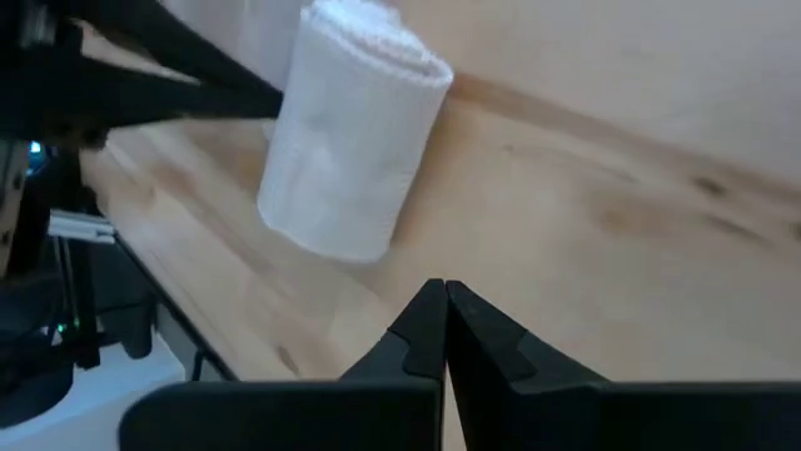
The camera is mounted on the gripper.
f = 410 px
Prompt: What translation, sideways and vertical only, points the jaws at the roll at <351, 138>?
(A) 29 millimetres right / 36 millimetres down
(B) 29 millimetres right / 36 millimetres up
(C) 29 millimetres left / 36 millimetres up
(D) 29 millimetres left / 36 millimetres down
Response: (C) 29 millimetres left / 36 millimetres up

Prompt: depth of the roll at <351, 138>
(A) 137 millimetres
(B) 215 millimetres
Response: (A) 137 millimetres

